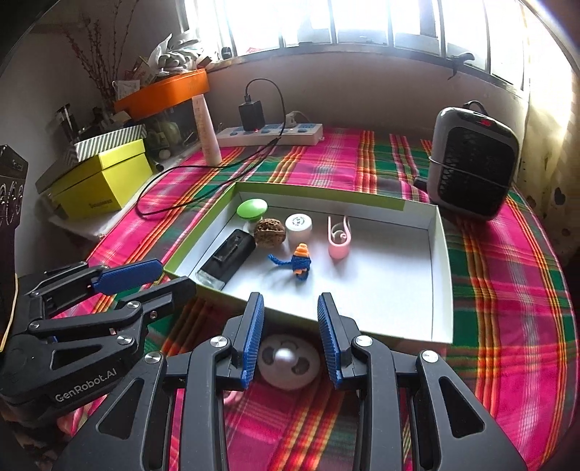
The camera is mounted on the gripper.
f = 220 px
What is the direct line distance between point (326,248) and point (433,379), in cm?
17.3 cm

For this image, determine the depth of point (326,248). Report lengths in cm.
22.0 cm

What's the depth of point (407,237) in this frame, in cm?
21.4 cm

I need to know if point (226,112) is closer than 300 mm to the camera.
No

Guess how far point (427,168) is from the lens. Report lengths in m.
0.318 m

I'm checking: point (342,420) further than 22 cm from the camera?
No

